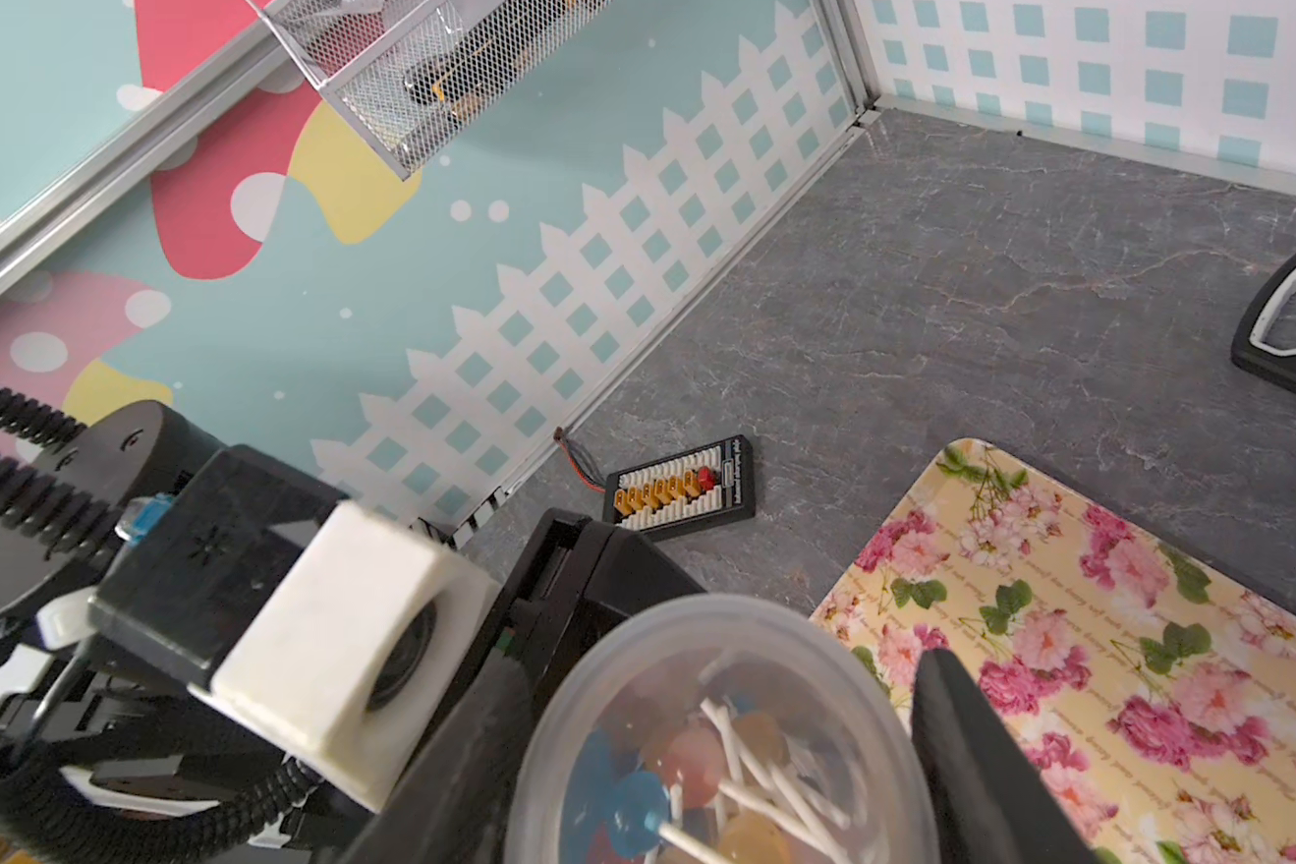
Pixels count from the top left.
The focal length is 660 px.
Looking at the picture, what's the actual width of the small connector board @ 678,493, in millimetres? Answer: ~67 mm
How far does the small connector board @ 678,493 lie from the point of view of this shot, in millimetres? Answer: ~573 mm
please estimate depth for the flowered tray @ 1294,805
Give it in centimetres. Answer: ~31.0 cm
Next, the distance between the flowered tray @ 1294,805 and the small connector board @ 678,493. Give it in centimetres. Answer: ~40.8 cm
